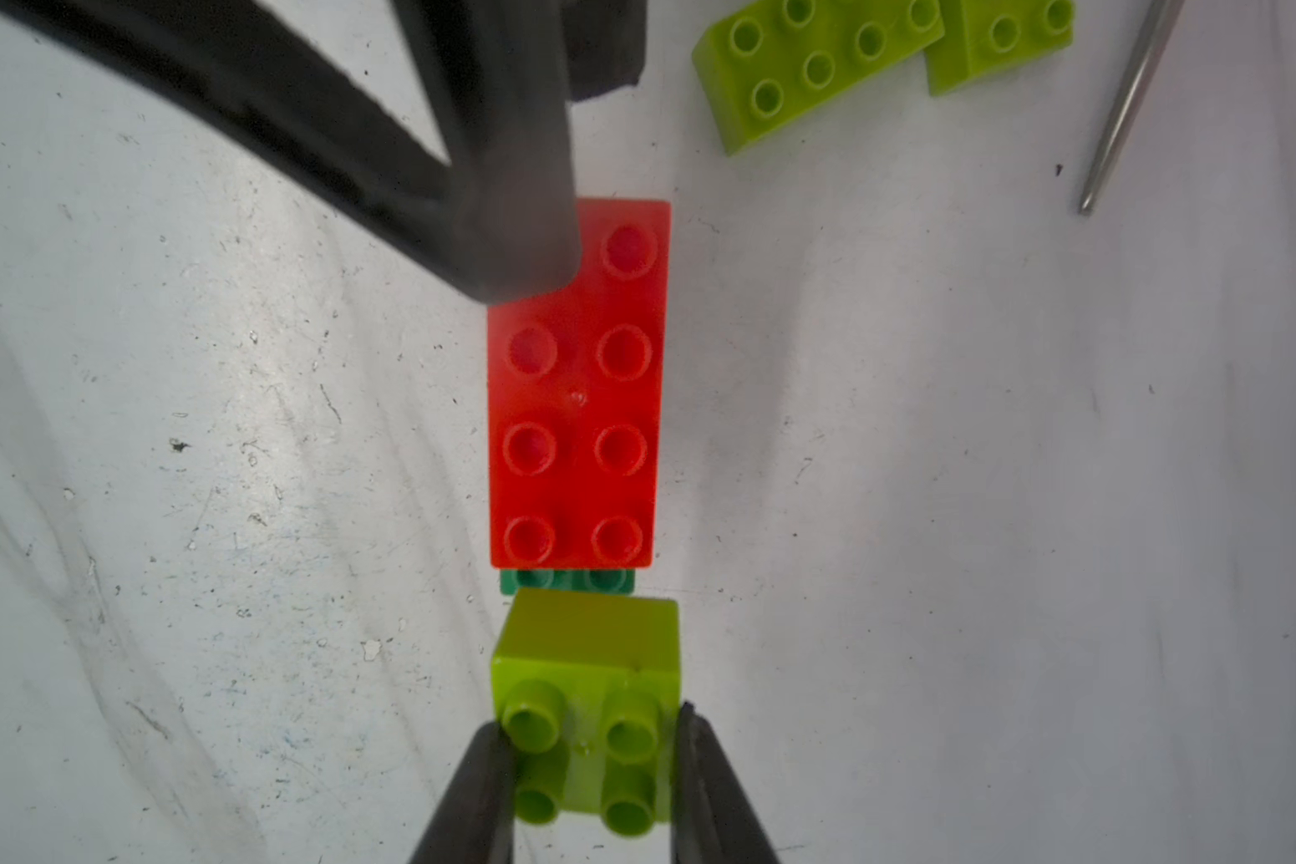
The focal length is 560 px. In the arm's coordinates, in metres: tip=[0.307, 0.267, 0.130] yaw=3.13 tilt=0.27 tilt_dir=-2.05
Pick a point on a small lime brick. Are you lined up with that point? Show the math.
Small lime brick: at (587, 648)
Spot straight below the gripper: (594, 752)
Error right in the image ≈ -0.001 m
Error up in the image ≈ 0.018 m
Image right, in the arm's axes = (cos(yaw), sin(yaw)) = (cos(3.13), sin(3.13)) = (-1.000, 0.012)
Image up, in the arm's axes = (-sin(yaw), cos(yaw)) = (-0.012, -1.000)
Move = error right * image right + error up * image up = -0.001 * (-1.000, 0.012) + 0.018 * (-0.012, -1.000) = (0.001, -0.018) m
Goal = tip + move = (0.307, 0.267) + (0.001, -0.018) = (0.308, 0.249) m
Length of the move = sqrt(0.001^2 + (-0.018)^2) = 0.018 m
Lined up (within 0.02 m)? 0.018 < 0.02, so yes
